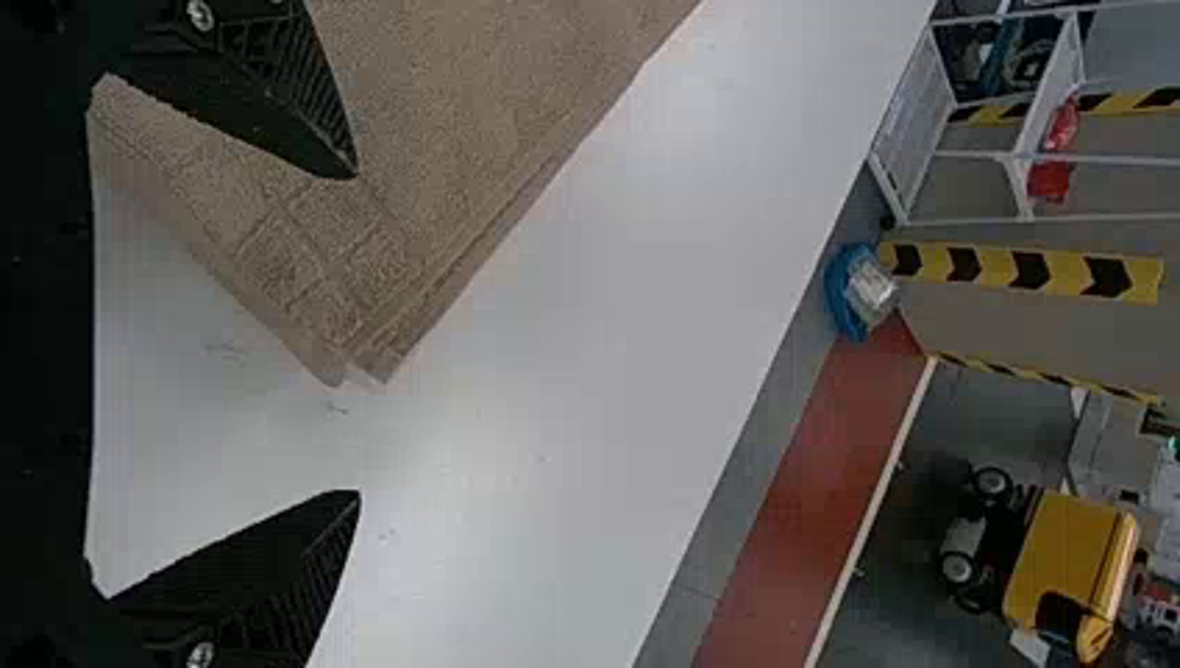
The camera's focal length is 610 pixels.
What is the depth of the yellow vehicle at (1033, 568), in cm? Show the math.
Actual size ≈ 72.7 cm
Edges: (1017, 628), (1054, 494)
Size in the image = √((1054 − 1017)² + (628 − 494)²) = 139 px
Distance = focal length × actual size / size in the image = 610 × 72.7 / 139 = 319.0 cm
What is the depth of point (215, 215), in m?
0.210
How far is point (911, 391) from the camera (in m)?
2.726
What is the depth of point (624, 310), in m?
0.349
